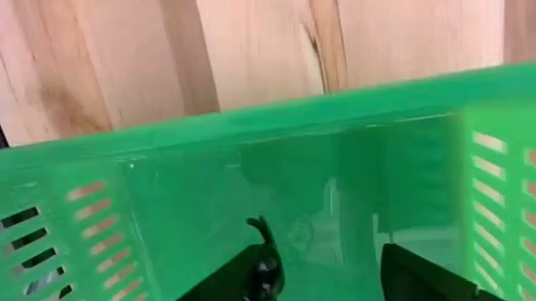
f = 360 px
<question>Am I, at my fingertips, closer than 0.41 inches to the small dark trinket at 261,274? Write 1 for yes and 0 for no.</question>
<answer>0</answer>
